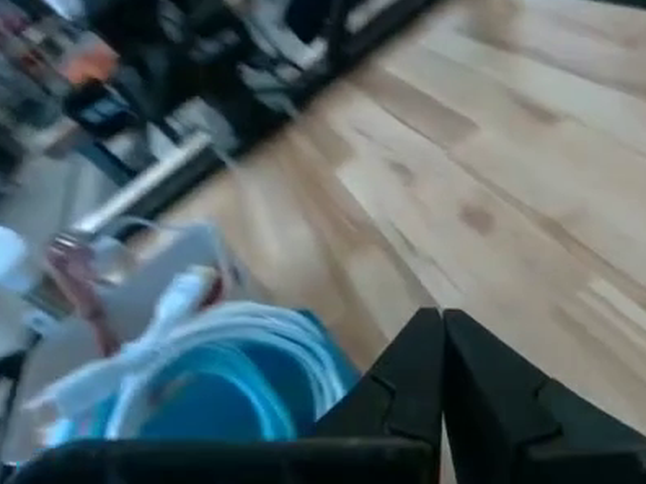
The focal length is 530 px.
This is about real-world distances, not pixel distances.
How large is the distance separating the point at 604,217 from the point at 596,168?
50mm

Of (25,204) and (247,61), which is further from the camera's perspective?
(25,204)

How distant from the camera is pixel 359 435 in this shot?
0.06m

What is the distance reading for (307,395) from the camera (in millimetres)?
344

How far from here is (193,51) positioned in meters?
0.52

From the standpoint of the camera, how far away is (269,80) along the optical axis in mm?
765

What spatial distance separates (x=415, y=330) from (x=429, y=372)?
18mm

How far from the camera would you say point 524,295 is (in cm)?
32.5

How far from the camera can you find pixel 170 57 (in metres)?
0.51

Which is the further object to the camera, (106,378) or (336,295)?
(336,295)

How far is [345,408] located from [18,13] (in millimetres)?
5492

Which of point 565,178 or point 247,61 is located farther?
point 247,61

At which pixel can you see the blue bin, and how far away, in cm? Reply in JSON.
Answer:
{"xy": [224, 401], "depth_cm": 34.2}

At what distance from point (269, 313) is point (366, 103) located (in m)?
0.39

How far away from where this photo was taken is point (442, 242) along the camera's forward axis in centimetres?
40.3

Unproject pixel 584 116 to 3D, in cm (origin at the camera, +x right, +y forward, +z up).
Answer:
(21.1, 40.2, 10.2)

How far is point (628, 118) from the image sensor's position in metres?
0.37

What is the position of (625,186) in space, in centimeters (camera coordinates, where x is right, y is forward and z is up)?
(20.5, 33.4, 3.8)
